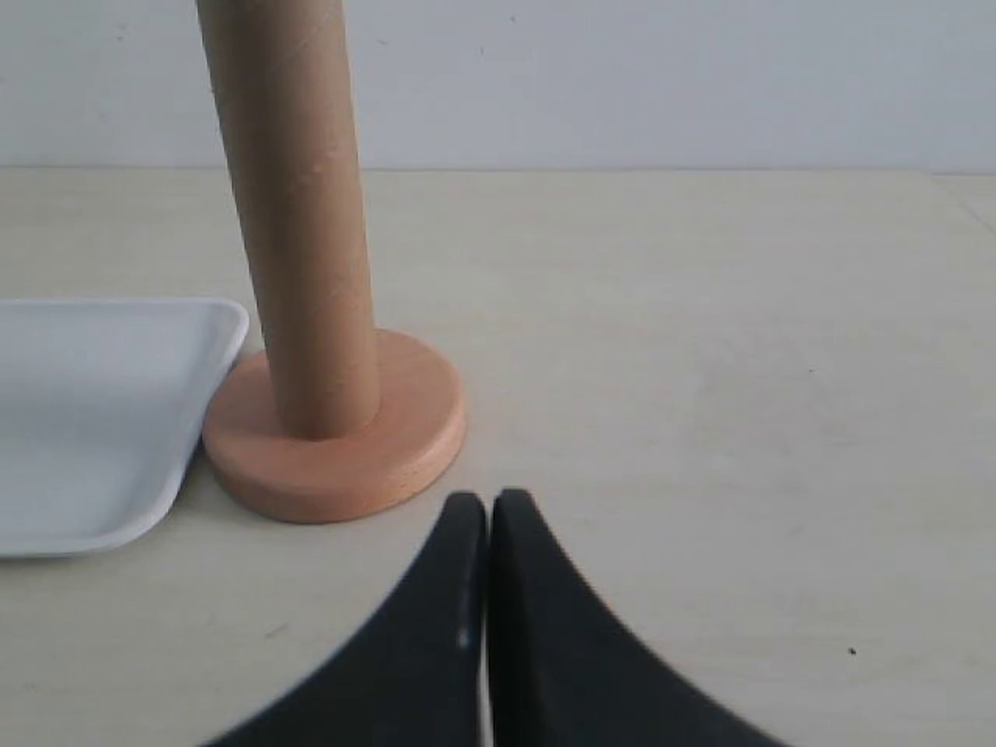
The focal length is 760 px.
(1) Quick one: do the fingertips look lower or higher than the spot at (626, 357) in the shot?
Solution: In the shot, the fingertips appear lower than the spot at (626, 357).
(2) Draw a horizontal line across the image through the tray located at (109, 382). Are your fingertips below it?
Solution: Yes.
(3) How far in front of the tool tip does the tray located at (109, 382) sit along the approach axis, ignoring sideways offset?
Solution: About 29 cm, forward only.
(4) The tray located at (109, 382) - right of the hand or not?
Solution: no
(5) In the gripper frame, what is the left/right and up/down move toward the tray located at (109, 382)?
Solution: You'd move 21 cm left and 10 cm down.
